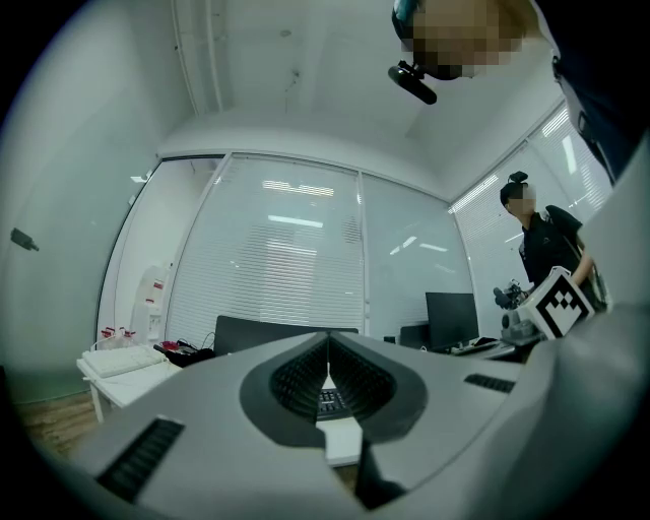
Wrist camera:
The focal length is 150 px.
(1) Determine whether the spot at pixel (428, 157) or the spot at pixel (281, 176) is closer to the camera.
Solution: spot at pixel (281, 176)
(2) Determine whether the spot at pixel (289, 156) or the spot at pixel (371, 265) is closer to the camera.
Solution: spot at pixel (371, 265)
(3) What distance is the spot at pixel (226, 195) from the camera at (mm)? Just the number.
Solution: 1003
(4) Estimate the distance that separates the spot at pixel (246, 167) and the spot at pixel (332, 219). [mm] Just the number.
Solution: 915
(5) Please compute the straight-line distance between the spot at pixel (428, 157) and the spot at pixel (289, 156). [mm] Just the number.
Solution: 1924
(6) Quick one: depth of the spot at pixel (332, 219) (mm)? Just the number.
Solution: 1109
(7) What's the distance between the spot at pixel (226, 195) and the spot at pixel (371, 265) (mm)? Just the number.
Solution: 1196
